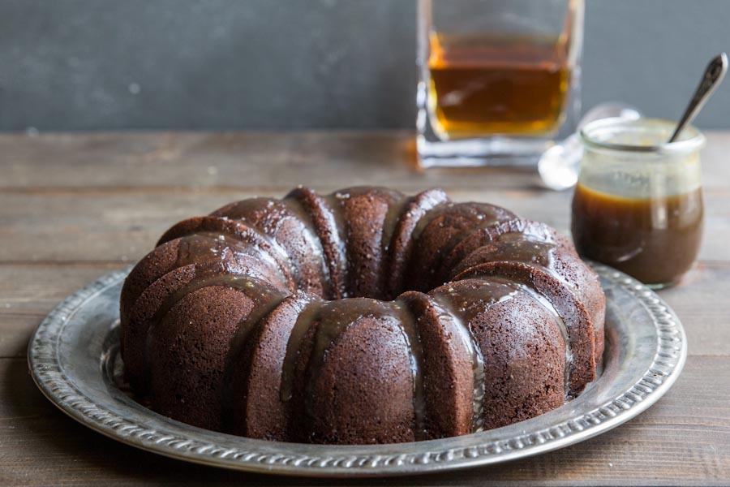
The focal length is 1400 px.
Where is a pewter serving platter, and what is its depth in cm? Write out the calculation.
Position in the image: (588, 415)
Edge pixels: (48, 395), (671, 385)
Span in pixels = sqrt((671 - 48)^2 + (395 - 385)^2) = 623 px
True span ≈ 29.4 cm
Distance = focal length * true span / span in pixels = 1400 * 29.4 / 623 = 66.1 cm
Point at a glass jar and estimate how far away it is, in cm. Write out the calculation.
Position in the image: (639, 198)
Edge pixels: (629, 120), (650, 286)
Span in pixels = sqrt((650 - 629)^2 + (286 - 120)^2) = 167 px
True span ≈ 10.0 cm
Distance = focal length * true span / span in pixels = 1400 * 10.0 / 167 = 83.8 cm
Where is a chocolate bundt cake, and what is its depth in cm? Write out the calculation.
Position in the image: (361, 317)
Edge pixels: (124, 321), (601, 314)
Span in pixels = sqrt((601 - 124)^2 + (321 - 314)^2) = 477 px
True span ≈ 22.8 cm
Distance = focal length * true span / span in pixels = 1400 * 22.8 / 477 = 66.9 cm
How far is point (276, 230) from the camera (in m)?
0.76
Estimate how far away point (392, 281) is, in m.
0.78
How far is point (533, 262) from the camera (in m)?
0.71
